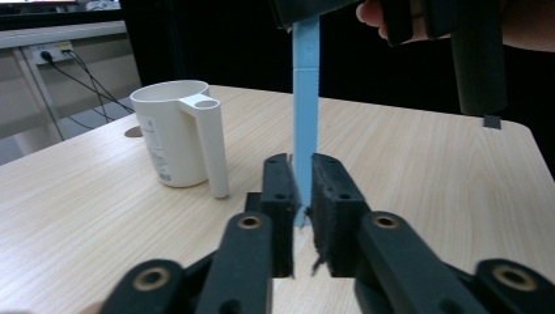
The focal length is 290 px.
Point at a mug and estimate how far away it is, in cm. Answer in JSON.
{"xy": [178, 113], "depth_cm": 25.9}
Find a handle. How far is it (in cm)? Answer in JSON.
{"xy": [200, 106], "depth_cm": 24.6}
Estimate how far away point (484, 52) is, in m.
0.158
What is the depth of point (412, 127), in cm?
40.8
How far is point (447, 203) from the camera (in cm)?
26.6
